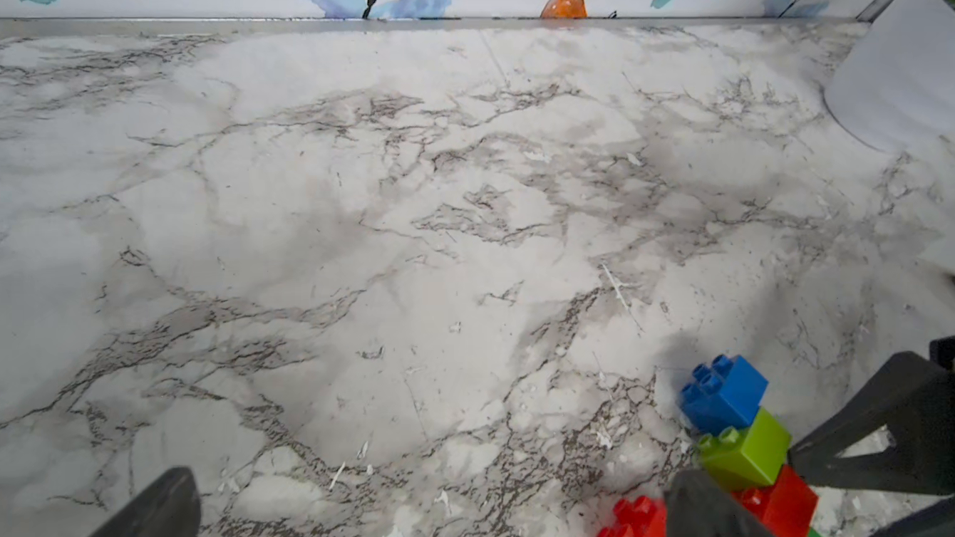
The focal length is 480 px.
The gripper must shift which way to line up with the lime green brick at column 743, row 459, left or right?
Easy: right.
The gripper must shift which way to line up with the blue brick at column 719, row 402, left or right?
Easy: right.
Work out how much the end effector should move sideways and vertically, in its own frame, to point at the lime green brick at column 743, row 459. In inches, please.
You'd move 6.0 inches to the right and 4.5 inches down.
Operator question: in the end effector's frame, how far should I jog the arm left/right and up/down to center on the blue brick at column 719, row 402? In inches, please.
The in-plane displacement from the gripper axis to the blue brick at column 719, row 402 amounts to 5.9 inches to the right and 4.0 inches down.
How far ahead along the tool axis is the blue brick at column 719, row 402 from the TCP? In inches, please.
The blue brick at column 719, row 402 is 4.6 inches ahead.
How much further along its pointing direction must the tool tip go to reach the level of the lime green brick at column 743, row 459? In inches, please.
I'd say 3.7 inches.
